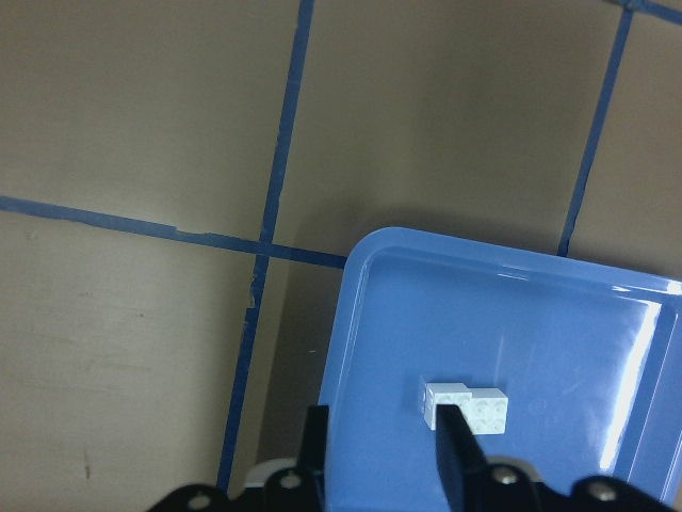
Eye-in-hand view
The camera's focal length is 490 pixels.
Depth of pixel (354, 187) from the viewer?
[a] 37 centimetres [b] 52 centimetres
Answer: a
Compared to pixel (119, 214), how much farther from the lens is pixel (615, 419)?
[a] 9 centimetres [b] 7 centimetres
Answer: a
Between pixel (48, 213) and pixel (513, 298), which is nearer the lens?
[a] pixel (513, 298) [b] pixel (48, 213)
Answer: b
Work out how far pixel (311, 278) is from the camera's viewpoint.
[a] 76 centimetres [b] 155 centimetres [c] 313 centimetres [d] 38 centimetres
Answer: d
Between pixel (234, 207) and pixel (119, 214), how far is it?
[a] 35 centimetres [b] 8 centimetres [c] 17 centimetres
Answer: b
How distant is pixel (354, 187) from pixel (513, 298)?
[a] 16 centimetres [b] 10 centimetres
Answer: a
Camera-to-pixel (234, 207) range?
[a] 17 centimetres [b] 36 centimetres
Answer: b
